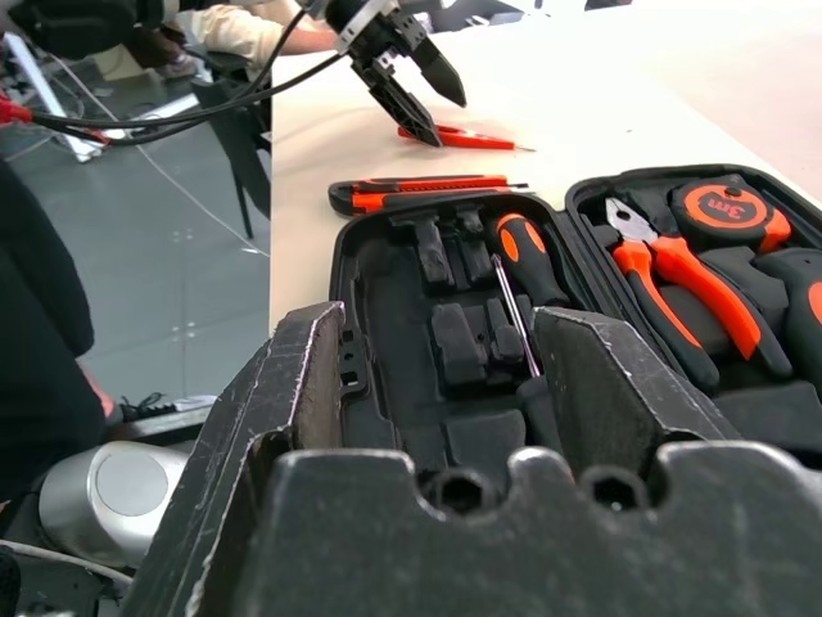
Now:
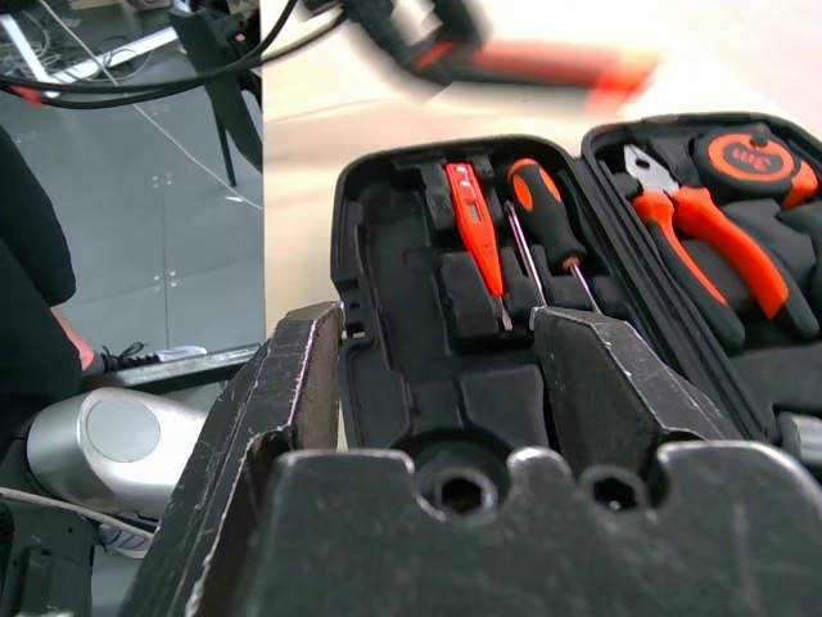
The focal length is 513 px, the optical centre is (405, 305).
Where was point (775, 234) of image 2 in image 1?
[748, 279]
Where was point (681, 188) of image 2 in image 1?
[659, 237]
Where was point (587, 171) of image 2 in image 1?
[570, 224]
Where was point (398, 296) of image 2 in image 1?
[392, 345]
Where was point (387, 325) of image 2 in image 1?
[380, 374]
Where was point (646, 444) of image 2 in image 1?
on the gripper
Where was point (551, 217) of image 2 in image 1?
[536, 268]
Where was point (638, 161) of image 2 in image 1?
[619, 212]
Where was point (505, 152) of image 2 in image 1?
[493, 207]
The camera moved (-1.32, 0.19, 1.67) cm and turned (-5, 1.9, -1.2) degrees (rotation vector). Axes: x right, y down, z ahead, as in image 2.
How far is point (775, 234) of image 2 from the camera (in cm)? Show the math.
Same point in image 1: (748, 279)
Lens distortion: small
With the camera's turn undone = (748, 279) rotated by (5, -1.9, 1.2) degrees = (727, 242)
Parallax in x = 727 − 775 = -48 px
Pixels from centre = 727 − 405 = 322 px
Depth = (focal length × move right − pixels from centre × move ahead) ÷ parallax = (513 × (-1.32) − 322 × 1.67) ÷ (-48) = (-677.16 − 537.74) ÷ (-48) = -1214.9 ÷ (-48) = 25.3 cm
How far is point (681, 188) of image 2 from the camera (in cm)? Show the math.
Same point in image 1: (659, 237)
Lens distortion: small
With the camera's turn undone = (659, 237) rotated by (5, -1.9, 1.2) degrees = (644, 197)
Parallax in x = 644 − 681 = -37 px
Pixels from centre = 644 − 405 = 239 px
Depth = (focal length × move right − pixels from centre × move ahead) ÷ parallax = (513 × (-1.32) − 239 × 1.67) ÷ (-37) = (-677.16 − 399.13) ÷ (-37) = -1076.29 ÷ (-37) = 29.1 cm
